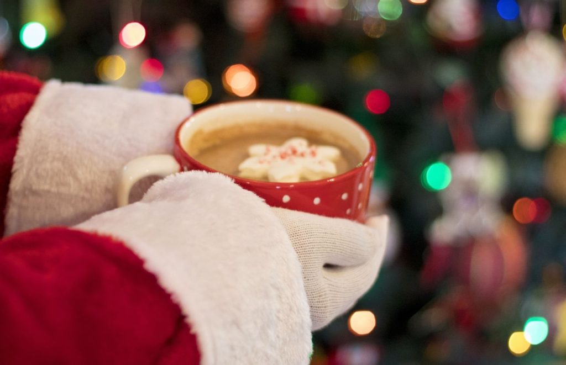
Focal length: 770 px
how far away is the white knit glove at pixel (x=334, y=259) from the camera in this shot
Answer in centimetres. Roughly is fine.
41
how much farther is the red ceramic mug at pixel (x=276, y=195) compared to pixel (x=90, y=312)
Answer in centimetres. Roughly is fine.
8
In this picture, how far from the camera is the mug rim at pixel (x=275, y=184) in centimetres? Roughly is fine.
40
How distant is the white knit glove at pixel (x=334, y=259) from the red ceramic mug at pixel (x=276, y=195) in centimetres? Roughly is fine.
5
